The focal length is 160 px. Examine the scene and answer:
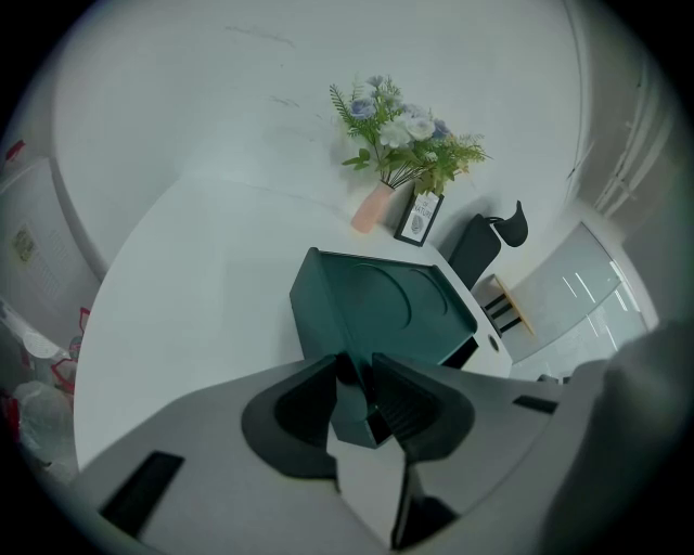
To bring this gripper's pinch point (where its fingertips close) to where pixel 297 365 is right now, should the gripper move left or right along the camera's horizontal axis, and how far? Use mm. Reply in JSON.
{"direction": "left", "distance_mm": 36}

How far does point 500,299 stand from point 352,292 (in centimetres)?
274.3

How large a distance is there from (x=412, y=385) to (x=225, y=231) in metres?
0.280

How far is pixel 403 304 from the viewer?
15.8 cm

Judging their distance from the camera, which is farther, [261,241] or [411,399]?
[261,241]

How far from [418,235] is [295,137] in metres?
0.470

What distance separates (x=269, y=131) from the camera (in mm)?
238

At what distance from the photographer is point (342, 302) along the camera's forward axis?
0.130 meters

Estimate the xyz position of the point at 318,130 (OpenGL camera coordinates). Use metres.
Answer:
(-0.061, 0.298, -0.266)

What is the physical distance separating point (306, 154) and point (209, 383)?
1.340 feet

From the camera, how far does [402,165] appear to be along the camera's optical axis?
0.278 metres

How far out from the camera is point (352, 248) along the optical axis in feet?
1.129

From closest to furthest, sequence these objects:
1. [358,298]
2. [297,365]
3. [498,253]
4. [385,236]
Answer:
[297,365]
[358,298]
[385,236]
[498,253]

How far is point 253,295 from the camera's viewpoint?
0.175 metres

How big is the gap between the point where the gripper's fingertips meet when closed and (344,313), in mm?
31

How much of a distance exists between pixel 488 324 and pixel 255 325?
702 millimetres

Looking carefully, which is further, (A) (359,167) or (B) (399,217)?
(B) (399,217)

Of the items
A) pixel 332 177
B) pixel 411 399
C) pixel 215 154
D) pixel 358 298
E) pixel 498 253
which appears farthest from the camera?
pixel 498 253

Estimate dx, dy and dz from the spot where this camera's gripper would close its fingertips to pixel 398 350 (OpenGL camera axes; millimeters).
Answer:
(34, -9, -18)

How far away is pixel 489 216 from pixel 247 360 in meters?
1.110

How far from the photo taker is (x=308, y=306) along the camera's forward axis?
139 mm

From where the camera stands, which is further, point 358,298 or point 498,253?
point 498,253

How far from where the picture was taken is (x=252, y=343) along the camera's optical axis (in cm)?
14.3

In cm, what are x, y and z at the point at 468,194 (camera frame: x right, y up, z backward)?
(49.1, 33.5, -53.9)

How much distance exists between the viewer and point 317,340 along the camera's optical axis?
12.8 centimetres

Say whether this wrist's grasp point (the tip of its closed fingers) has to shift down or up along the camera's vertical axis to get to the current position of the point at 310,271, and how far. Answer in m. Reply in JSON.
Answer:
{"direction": "up", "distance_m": 0.058}

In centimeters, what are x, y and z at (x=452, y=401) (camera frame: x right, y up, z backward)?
(3.8, -4.5, -4.5)
